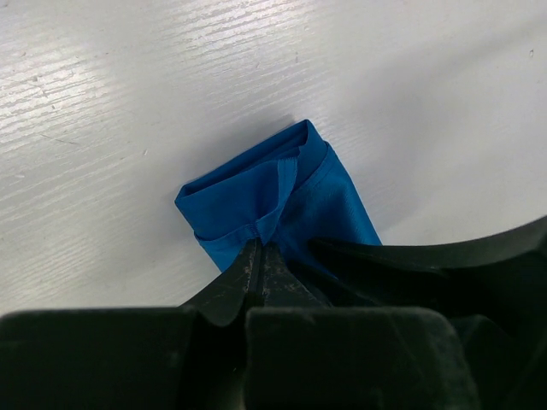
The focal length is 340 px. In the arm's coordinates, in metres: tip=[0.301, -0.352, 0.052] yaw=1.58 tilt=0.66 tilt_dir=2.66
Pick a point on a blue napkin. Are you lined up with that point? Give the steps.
Blue napkin: at (285, 192)
Going straight down, the gripper lands at: (241, 219)
Offset right in the picture ≈ 0.013 m
Offset up in the picture ≈ 0.023 m
Picture right, in the arm's axes = (cos(yaw), sin(yaw)) = (cos(1.58), sin(1.58)) = (-0.009, 1.000)
Picture up, in the arm's axes = (-sin(yaw), cos(yaw)) = (-1.000, -0.009)
Move = offset right × picture right + offset up × picture up = 0.013 × (-0.009, 1.000) + 0.023 × (-1.000, -0.009) = (-0.023, 0.013) m
Goal = tip + move = (0.301, -0.352) + (-0.023, 0.013) = (0.278, -0.339) m
Distance to move = √((-0.023)² + 0.013²) = 0.026 m
Lined up (within 0.02 m)? 0.026 ≥ 0.02, so no
